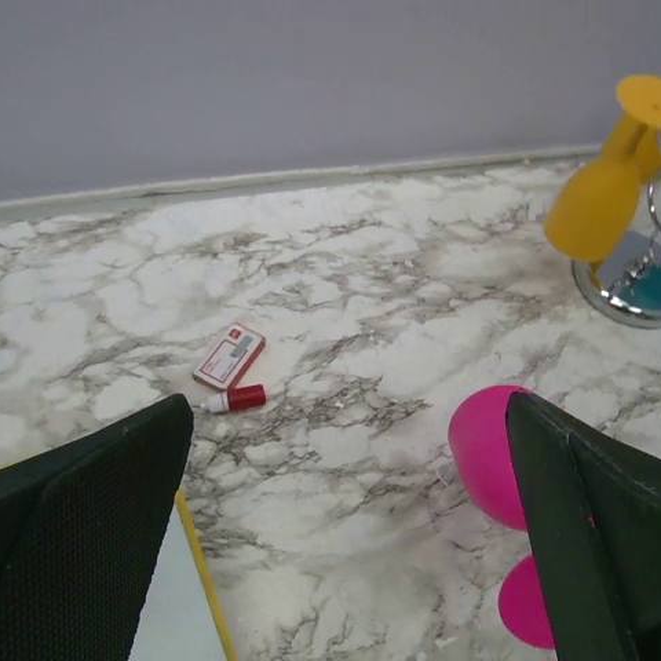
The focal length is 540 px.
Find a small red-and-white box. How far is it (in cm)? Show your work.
Pixel: (240, 344)
Endpoints: (210, 384), (250, 330)
Apparent size = sqrt((250 - 210)**2 + (384 - 330)**2) = 67 px
Physical size ~ 6.8 cm
Depth = focal length * physical size / apparent size = 540 * 6.8 / 67 = 54.8 cm
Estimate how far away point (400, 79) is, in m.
0.648
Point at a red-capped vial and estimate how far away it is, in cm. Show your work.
Pixel: (252, 395)
Endpoints: (201, 405), (265, 394)
Apparent size = sqrt((265 - 201)**2 + (405 - 394)**2) = 65 px
Physical size ~ 5.9 cm
Depth = focal length * physical size / apparent size = 540 * 5.9 / 65 = 49.0 cm
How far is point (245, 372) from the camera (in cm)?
53.2
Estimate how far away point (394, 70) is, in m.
0.636
